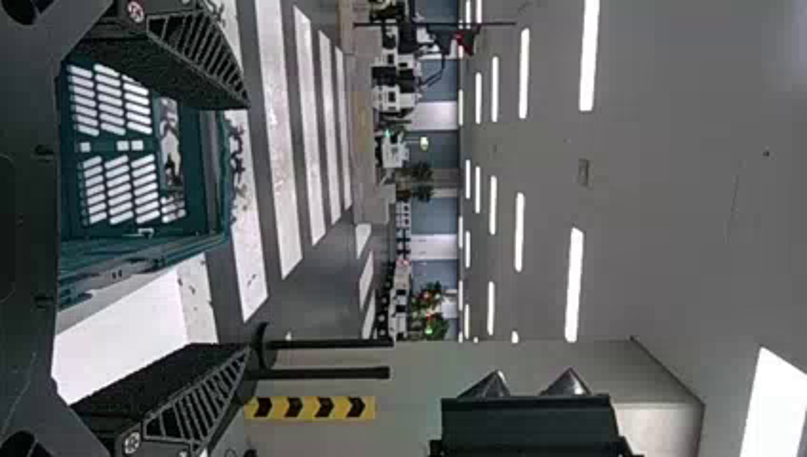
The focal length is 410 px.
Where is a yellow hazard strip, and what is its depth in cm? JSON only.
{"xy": [311, 406], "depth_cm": 244.0}
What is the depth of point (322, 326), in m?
4.43
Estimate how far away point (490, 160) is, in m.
8.82
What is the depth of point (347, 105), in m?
6.16
